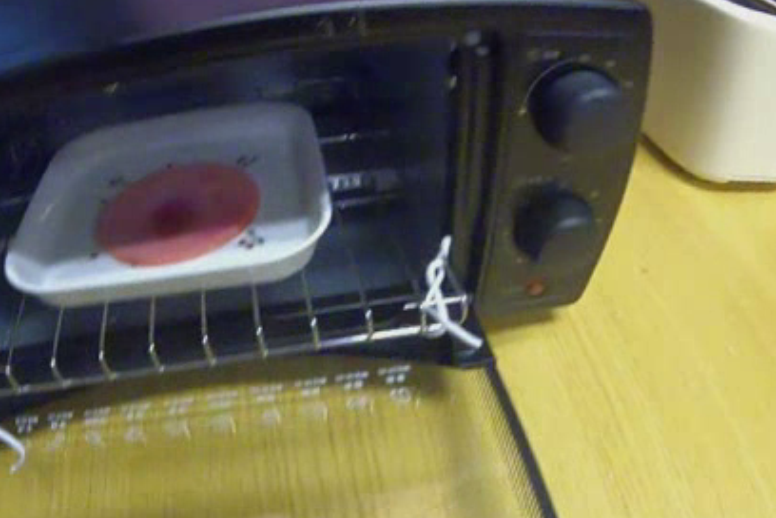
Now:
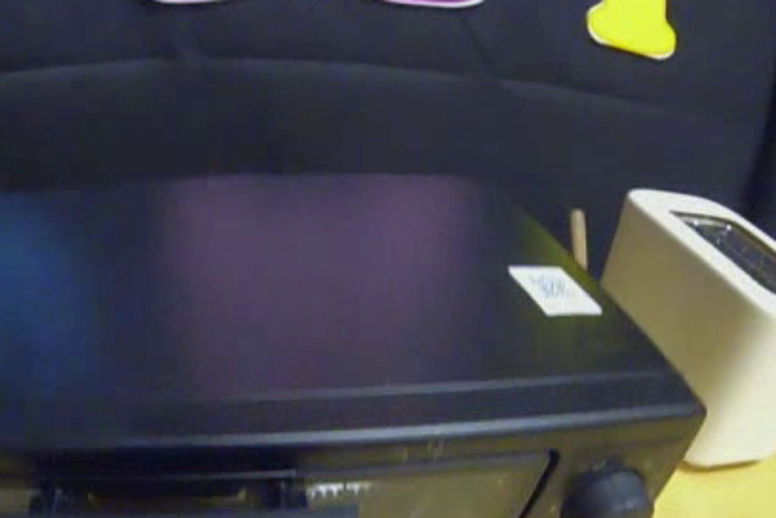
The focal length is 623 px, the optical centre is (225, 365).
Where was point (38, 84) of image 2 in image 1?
out of view
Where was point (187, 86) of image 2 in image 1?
out of view
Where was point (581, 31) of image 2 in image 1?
out of view
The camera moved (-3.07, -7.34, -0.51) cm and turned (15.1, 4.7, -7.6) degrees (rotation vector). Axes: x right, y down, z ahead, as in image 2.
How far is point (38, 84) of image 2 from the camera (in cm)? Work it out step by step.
Match in image 1: out of view, so can't triangulate
Estimated depth ≈ 61.3 cm
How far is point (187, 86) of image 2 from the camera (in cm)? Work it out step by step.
Match in image 1: out of view, so can't triangulate
Estimated depth ≈ 63.2 cm
